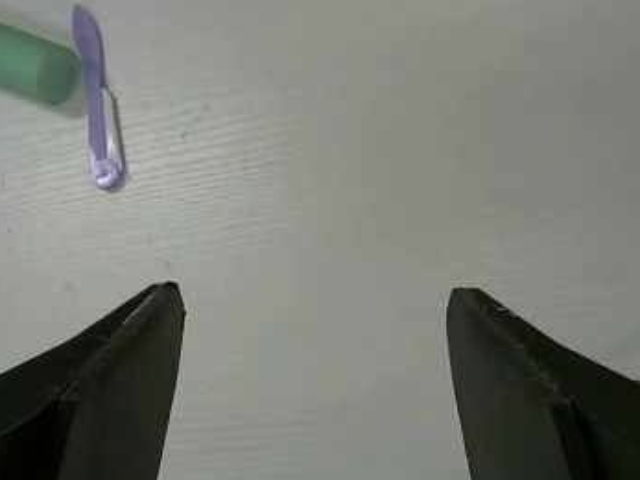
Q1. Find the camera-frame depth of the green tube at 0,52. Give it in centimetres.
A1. 35.8 centimetres

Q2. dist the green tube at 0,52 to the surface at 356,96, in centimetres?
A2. 18.1 centimetres

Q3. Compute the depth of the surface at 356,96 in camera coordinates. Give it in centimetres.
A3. 36.0 centimetres

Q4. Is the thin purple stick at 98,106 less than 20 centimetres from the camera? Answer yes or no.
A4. no

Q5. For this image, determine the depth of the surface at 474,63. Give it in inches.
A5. 14.0 inches

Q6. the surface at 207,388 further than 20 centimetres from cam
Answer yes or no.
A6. yes

